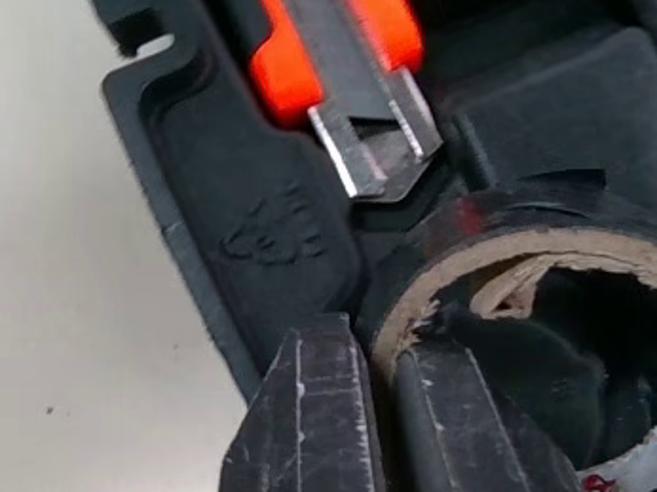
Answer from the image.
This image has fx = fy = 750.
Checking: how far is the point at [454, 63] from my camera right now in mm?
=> 136
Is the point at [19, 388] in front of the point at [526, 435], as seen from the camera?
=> no
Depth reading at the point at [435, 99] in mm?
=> 129
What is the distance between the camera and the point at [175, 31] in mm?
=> 123
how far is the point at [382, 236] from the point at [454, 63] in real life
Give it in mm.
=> 37
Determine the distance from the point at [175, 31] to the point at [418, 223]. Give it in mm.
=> 49
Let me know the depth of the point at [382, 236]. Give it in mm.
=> 120
